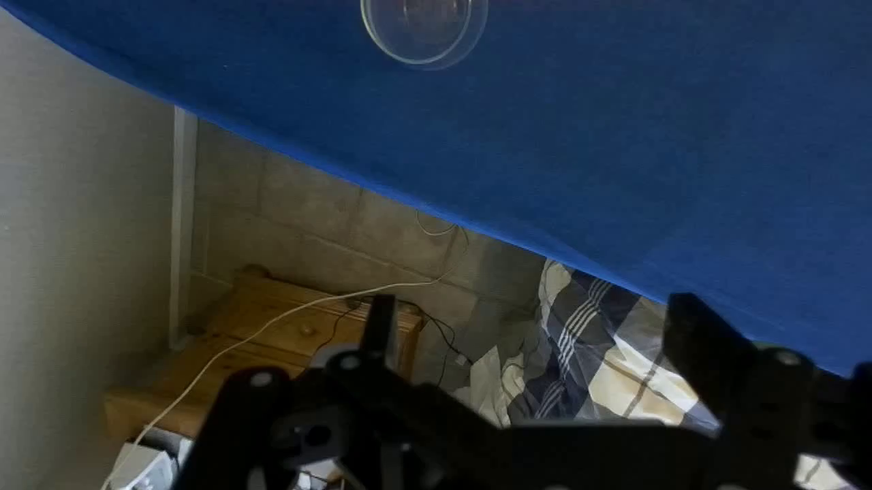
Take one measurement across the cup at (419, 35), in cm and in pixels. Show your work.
Actual span ≈ 9.4 cm
Opposite edges: (369, 35), (481, 35)
Span in pixels = 481 - 369 = 112 px
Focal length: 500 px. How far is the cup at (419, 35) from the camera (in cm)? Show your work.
Distance from the camera = focal length * actual span / span in pixels = 500 * 9.4 / 112 = 42.0 cm
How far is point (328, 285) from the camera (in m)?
1.810
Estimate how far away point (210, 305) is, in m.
1.951
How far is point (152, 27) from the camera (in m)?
0.450
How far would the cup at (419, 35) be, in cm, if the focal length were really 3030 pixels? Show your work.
Distance from the camera = focal length * actual span / span in pixels = 3030 * 9.4 / 112 = 254.3 cm
